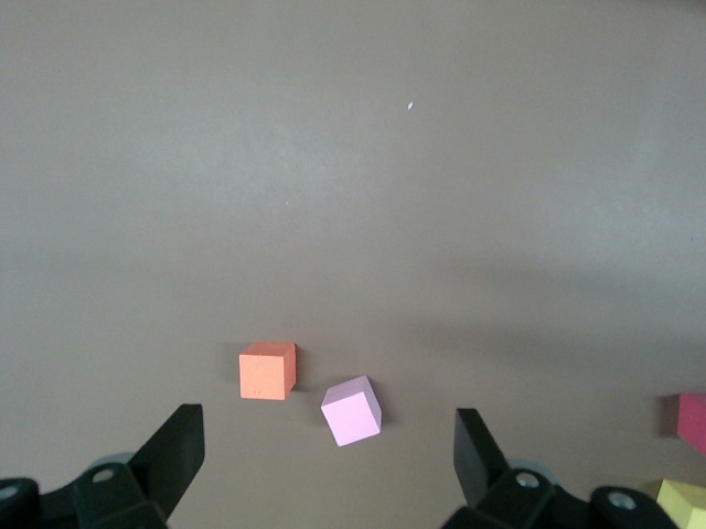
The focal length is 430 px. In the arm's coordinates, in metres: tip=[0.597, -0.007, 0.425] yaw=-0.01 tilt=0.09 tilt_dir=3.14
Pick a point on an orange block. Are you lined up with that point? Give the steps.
Orange block: at (268, 363)
Where the gripper would land: (378, 286)
Offset right in the picture ≈ -0.142 m
Offset up in the picture ≈ -0.092 m
Picture right, in the arm's axes = (cos(yaw), sin(yaw)) = (cos(-0.01), sin(-0.01)) = (1.000, -0.010)
Picture up, in the arm's axes = (-sin(yaw), cos(yaw)) = (0.010, 1.000)
Move = offset right * picture right + offset up * picture up = -0.142 * (1.000, -0.010) + (-0.092) * (0.010, 1.000) = (-0.143, -0.091) m
Goal = tip + move = (0.597, -0.007) + (-0.143, -0.091) = (0.454, -0.098) m
Length of the move = sqrt((-0.143)^2 + (-0.091)^2) = 0.169 m
Lined up (within 0.02 m)? 0.169 >= 0.02, so no
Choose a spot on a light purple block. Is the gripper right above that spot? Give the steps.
Light purple block: at (349, 407)
Where the gripper would land: (378, 286)
Offset right in the picture ≈ -0.038 m
Offset up in the picture ≈ -0.149 m
Picture right, in the arm's axes = (cos(yaw), sin(yaw)) = (cos(-0.01), sin(-0.01)) = (1.000, -0.010)
Picture up, in the arm's axes = (-sin(yaw), cos(yaw)) = (0.010, 1.000)
Move = offset right * picture right + offset up * picture up = -0.038 * (1.000, -0.010) + (-0.149) * (0.010, 1.000) = (-0.039, -0.149) m
Goal = tip + move = (0.597, -0.007) + (-0.039, -0.149) = (0.558, -0.156) m
Length of the move = sqrt((-0.039)^2 + (-0.149)^2) = 0.154 m
Lined up (within 0.02 m)? 0.154 >= 0.02, so no
